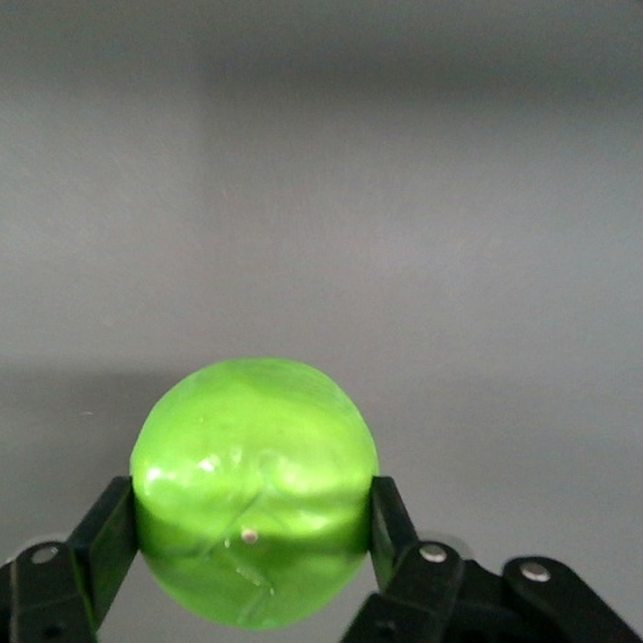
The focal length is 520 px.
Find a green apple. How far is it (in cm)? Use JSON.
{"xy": [253, 462], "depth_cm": 12.8}
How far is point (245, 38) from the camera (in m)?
0.32
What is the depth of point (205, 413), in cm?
13.7
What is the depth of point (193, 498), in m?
0.13
